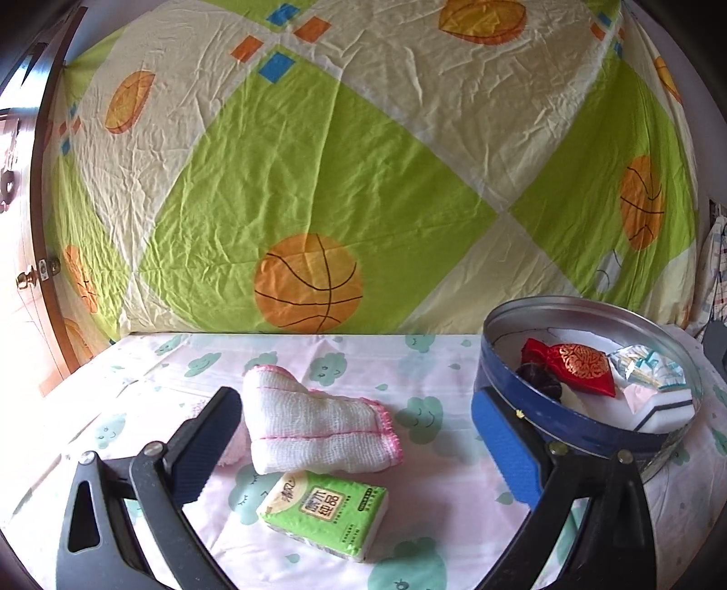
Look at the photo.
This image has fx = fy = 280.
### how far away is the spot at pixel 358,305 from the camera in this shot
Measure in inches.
14.4in.

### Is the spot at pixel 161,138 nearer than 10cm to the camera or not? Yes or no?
No.

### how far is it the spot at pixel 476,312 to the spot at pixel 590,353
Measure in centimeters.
17.5cm.

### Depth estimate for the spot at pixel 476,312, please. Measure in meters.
0.363m.

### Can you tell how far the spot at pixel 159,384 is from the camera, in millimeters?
297mm.

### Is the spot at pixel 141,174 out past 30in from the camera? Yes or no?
No.

